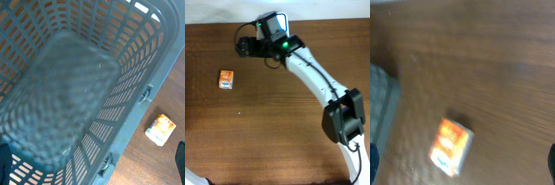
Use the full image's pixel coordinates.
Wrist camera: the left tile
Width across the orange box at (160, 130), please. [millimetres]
The orange box at (160, 130): about 78 millimetres.
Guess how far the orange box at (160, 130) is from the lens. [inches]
It's roughly 18.6 inches from the lens.
